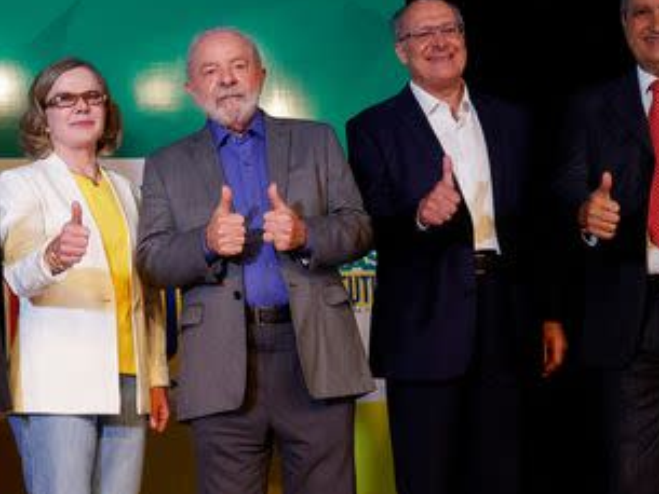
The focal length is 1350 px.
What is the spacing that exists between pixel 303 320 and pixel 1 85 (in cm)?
193

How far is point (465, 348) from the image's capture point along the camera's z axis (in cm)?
345

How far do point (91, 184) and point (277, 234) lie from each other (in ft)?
1.82

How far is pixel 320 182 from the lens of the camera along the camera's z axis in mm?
3423

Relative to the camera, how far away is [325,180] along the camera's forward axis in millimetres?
3430

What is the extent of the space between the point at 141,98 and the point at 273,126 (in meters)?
1.46

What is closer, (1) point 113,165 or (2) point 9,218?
(2) point 9,218

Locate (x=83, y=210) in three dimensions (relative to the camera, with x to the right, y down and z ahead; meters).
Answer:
(-0.60, -0.09, 3.29)

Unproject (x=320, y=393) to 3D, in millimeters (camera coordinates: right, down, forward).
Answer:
(-22, 352, 3229)

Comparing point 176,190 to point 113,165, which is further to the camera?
point 113,165

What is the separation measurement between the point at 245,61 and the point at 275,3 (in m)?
1.71

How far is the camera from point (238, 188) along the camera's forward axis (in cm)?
339

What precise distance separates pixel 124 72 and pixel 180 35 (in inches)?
10.0

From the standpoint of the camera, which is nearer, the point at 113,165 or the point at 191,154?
the point at 191,154

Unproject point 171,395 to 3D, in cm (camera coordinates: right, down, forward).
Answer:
(-55, 52, 465)

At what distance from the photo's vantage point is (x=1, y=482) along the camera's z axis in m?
4.52

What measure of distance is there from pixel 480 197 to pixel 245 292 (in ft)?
2.42

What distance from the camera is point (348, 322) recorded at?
10.9 ft

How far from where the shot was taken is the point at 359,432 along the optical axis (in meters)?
4.89

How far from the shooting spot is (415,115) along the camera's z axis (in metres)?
3.65

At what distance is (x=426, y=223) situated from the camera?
3.34 m
